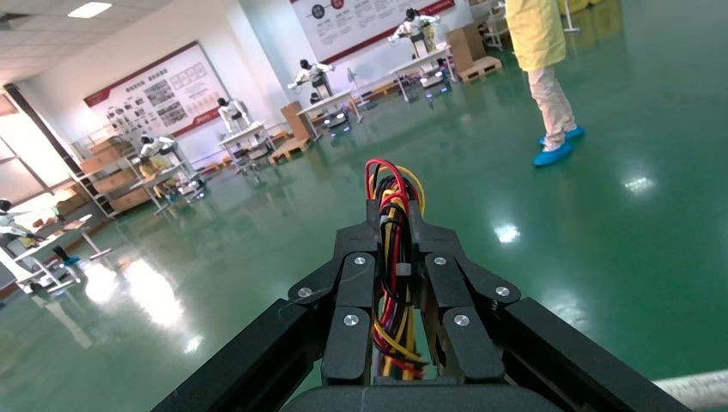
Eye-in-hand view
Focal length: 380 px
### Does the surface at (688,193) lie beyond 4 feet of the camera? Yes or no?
yes

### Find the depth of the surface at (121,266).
roughly 16.8 feet

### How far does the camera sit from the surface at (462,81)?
roughly 21.9 feet

